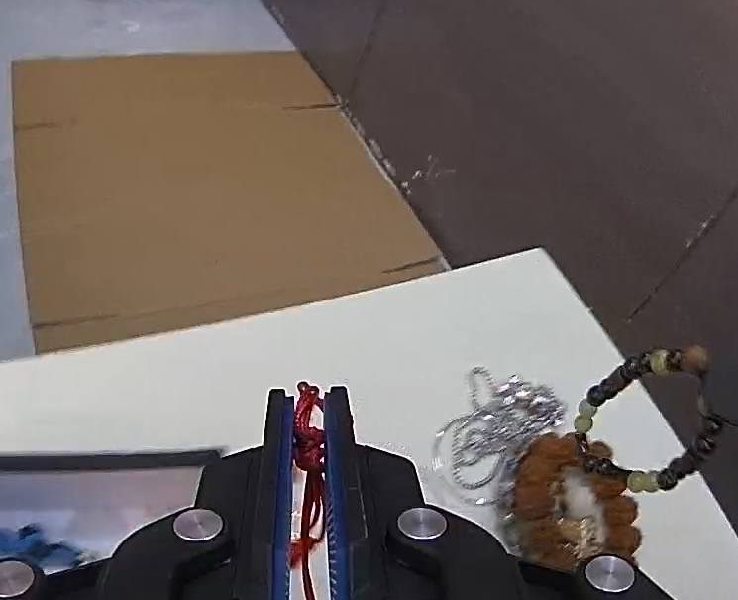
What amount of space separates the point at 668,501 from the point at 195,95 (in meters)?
1.141

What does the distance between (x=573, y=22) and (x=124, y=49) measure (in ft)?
3.173

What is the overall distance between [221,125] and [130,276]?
42.1 centimetres

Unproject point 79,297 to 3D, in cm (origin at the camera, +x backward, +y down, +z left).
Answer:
(-80.3, 0.0, 41.1)

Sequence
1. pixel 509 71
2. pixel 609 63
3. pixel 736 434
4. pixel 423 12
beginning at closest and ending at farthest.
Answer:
pixel 736 434
pixel 609 63
pixel 509 71
pixel 423 12

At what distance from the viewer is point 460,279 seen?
1.300ft

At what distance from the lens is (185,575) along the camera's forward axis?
0.238 ft

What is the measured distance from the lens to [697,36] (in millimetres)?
608

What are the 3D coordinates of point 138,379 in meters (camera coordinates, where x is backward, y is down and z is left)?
(-0.277, 0.039, 0.110)

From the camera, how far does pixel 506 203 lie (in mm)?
944

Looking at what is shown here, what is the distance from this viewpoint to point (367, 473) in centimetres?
9.6

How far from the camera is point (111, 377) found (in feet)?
0.896

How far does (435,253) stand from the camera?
1095mm

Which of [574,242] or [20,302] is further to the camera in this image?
[574,242]

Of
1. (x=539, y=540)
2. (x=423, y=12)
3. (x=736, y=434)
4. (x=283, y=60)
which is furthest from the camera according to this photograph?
(x=283, y=60)

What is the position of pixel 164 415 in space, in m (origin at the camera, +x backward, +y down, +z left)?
(-0.272, 0.055, 0.095)

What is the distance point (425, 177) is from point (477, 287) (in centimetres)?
73.8

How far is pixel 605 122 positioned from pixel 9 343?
85.9 cm

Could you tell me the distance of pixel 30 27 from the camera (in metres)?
1.161

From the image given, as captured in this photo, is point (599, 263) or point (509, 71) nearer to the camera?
point (599, 263)

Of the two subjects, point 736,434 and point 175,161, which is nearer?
point 736,434

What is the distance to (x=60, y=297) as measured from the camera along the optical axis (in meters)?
0.791

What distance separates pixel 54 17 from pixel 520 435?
1.428m
